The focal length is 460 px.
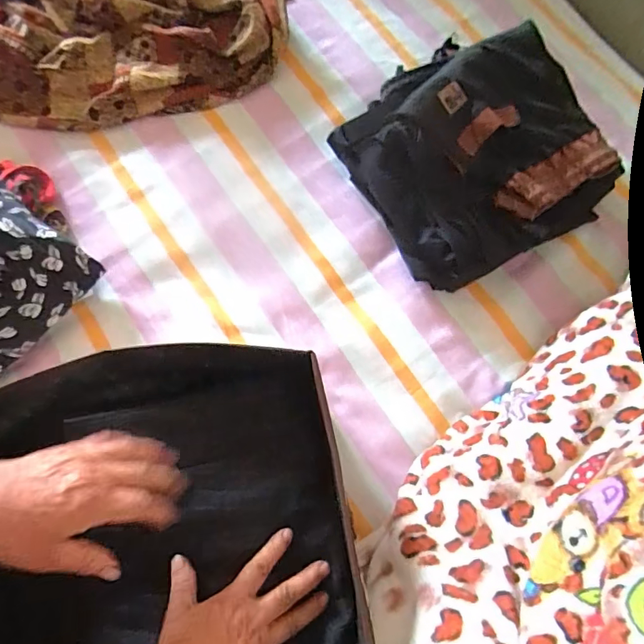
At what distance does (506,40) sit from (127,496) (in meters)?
0.706

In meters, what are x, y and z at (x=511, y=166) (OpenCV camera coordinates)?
(0.242, -0.200, 0.592)

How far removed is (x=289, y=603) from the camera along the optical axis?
0.428 meters

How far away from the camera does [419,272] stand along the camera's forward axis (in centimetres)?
64.2

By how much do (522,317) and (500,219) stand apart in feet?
0.467

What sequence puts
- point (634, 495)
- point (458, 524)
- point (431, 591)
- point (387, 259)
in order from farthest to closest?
point (387, 259) > point (458, 524) > point (431, 591) > point (634, 495)

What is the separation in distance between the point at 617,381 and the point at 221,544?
0.450 meters

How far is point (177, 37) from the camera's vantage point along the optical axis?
0.677 metres

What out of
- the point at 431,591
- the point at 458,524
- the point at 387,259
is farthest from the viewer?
the point at 387,259

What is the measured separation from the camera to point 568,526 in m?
0.414

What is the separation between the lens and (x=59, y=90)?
27.73 inches

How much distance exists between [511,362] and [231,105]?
0.569 meters

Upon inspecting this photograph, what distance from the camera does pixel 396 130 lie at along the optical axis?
1.972 ft

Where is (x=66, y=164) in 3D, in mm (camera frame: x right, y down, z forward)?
(-384, -237, 696)

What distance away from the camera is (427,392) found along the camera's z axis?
24.34 inches

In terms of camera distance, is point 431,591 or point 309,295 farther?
point 309,295

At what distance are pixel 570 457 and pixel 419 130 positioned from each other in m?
0.425

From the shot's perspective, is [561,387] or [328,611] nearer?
[328,611]

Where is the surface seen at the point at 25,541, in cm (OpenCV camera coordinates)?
(-21.1, 15.6, 32.9)

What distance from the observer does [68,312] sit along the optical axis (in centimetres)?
63.6

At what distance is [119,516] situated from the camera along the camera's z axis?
14.14 inches

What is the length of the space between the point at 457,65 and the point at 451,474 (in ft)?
1.700

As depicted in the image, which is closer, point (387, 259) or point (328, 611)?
point (328, 611)
